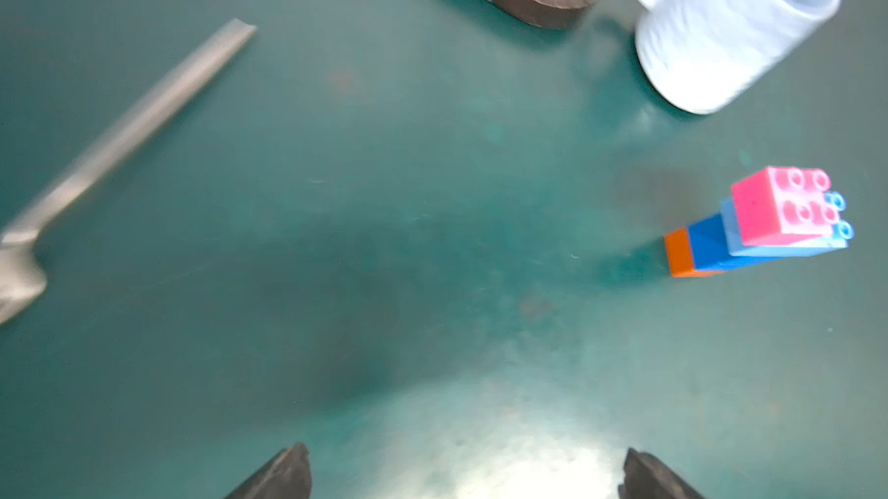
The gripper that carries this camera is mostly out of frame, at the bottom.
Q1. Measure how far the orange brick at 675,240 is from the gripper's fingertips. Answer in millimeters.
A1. 231 mm

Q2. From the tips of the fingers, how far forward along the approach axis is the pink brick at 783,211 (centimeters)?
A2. 9.5 cm

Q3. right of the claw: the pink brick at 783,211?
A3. yes

